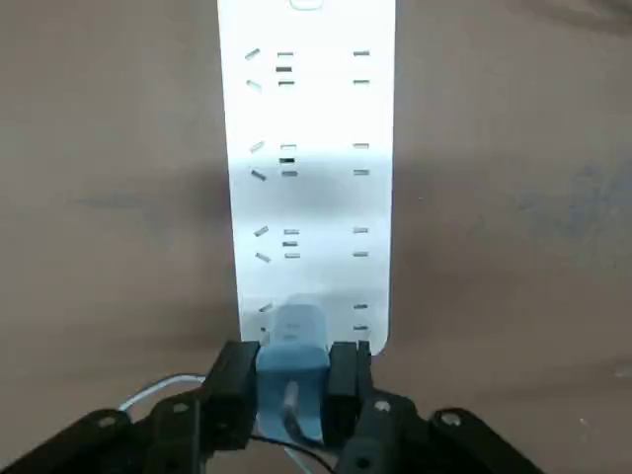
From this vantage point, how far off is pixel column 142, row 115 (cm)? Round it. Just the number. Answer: 20
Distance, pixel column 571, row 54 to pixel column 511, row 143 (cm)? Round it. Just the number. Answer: 5
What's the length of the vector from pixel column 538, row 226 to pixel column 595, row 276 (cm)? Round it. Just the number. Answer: 5
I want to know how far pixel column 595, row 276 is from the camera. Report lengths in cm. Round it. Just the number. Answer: 23
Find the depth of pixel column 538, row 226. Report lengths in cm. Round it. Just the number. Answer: 22
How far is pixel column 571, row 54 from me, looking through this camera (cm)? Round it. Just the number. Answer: 20
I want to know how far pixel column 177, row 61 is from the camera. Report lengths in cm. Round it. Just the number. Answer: 19
